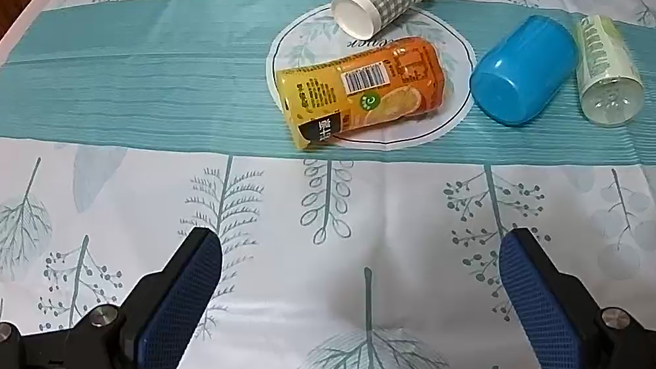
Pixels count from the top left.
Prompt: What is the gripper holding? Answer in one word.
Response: Nothing

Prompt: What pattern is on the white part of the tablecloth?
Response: It has a pattern of teal and grey plants, with leaves and branches.

Prompt: Can you tell whether the object @ (362, 91) is broader than 3in? Write 1 for yes and 0 for no.
Response: 0

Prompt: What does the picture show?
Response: An open gripper faces a patterned tablecloth with an orange and yellow drink carton, a blue cup and other containers lying on it.

